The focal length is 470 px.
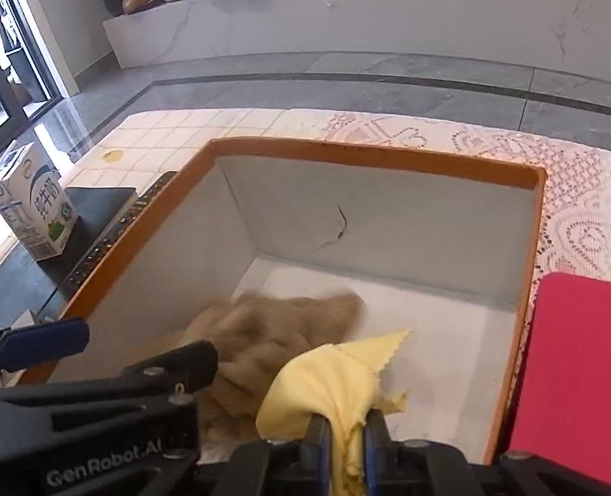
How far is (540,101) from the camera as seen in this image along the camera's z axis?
1249mm

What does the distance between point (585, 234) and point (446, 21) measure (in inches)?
54.67

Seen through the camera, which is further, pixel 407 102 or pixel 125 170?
pixel 407 102

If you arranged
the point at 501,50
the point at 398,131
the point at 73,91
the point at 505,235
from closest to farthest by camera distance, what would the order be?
the point at 505,235 < the point at 398,131 < the point at 501,50 < the point at 73,91

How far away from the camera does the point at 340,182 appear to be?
0.30 metres

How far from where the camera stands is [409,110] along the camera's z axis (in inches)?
52.50

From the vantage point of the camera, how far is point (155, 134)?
24.49 inches

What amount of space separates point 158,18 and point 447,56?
134.6cm

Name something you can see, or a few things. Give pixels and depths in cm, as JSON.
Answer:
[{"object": "yellow cloth", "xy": [322, 388], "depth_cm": 13.2}]

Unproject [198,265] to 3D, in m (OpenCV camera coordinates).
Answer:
(-0.074, 0.011, 0.323)

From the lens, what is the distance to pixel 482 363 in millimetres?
277

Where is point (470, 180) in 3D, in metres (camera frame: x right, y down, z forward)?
(0.091, -0.039, 0.251)

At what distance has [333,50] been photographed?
176.6 centimetres

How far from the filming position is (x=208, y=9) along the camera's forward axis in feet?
6.12

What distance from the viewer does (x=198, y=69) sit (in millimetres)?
1998

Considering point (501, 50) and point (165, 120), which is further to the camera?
point (501, 50)

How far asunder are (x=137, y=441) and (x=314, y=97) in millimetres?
1507

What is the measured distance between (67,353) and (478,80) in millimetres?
1486
